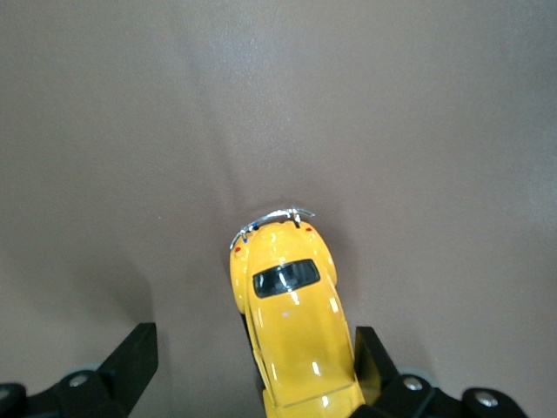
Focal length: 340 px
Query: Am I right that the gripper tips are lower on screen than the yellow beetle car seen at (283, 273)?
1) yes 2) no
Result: 1) yes
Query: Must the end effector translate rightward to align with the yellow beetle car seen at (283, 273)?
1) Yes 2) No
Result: 1) Yes
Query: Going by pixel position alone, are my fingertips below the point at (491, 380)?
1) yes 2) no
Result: 2) no
